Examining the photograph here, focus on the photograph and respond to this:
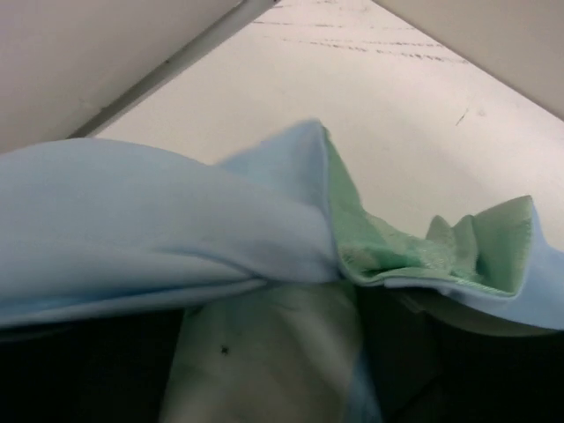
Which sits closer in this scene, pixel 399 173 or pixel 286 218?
pixel 286 218

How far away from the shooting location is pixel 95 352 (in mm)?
76

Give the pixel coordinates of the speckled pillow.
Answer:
(265, 352)

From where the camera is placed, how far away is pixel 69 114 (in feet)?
1.61

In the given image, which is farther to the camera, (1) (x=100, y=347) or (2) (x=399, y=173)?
(2) (x=399, y=173)

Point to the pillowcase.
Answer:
(132, 219)

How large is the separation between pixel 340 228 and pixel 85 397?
0.08 metres

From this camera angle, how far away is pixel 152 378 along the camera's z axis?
106 mm

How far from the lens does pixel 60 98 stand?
468mm

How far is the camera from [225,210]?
0.364 feet

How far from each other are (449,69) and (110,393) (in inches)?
17.20

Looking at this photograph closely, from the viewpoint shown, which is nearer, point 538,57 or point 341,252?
point 341,252

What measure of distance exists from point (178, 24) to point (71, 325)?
0.54 metres

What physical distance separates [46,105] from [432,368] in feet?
1.81

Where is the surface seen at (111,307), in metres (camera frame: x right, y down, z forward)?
(-0.043, 0.024, 0.087)

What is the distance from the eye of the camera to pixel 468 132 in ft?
1.18

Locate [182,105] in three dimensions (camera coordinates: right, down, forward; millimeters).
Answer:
(-125, -135, 432)

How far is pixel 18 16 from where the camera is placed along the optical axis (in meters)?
0.38

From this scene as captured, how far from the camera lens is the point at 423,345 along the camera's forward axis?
0.08 m
